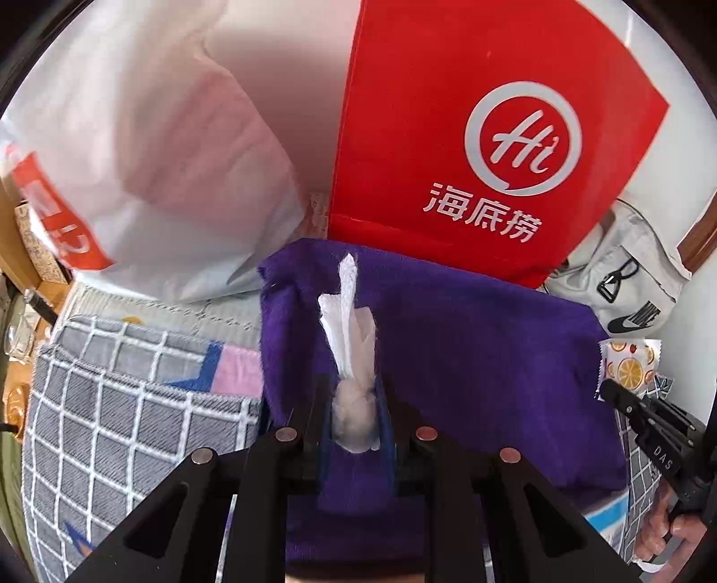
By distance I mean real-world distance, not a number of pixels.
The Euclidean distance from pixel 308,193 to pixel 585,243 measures 292mm.
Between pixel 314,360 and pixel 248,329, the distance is 59mm.
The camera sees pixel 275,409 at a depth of 142mm.
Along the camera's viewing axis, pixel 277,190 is 169mm out.
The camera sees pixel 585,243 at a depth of 215mm.
